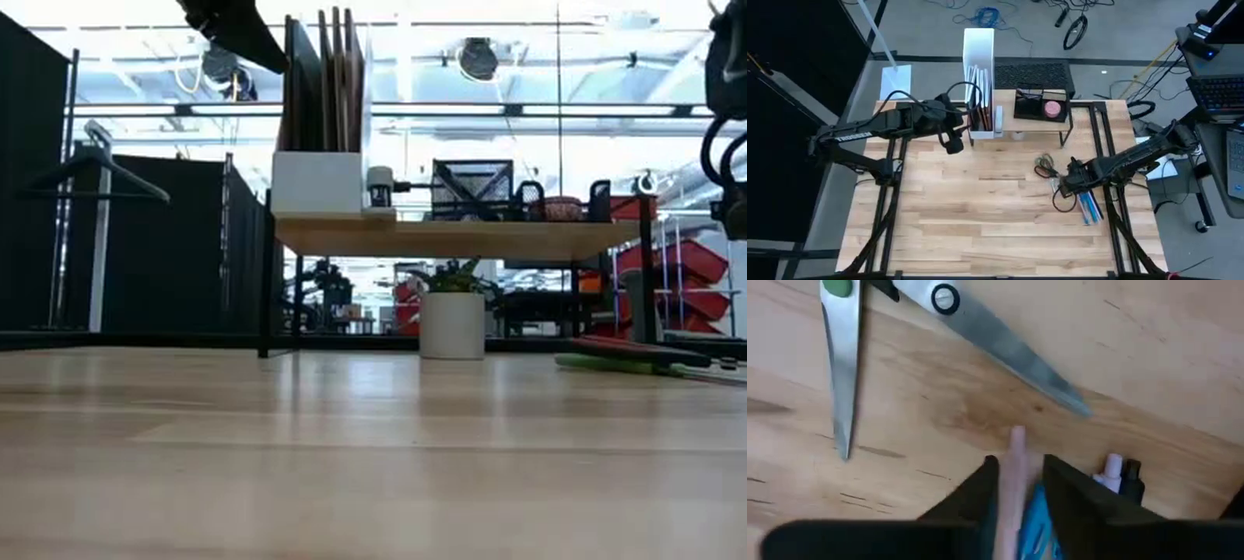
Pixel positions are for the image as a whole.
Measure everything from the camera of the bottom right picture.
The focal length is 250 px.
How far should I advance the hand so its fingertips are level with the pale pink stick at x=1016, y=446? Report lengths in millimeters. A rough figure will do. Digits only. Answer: 15
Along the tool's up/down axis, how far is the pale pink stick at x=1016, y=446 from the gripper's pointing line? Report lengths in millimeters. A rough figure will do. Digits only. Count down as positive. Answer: -1
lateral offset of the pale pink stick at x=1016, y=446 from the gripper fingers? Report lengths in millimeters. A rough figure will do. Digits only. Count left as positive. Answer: 1
